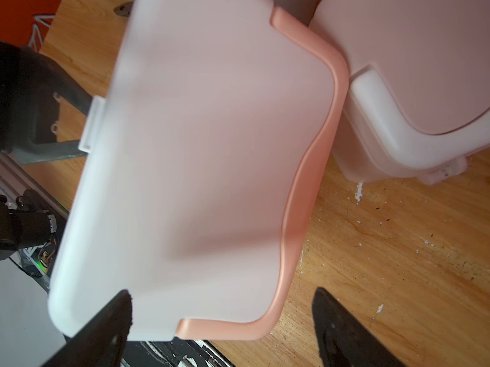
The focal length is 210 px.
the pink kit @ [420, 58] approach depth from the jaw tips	10.5 centimetres.
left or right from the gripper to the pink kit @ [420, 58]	Right.
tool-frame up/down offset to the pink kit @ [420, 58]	Up by 9.2 centimetres.
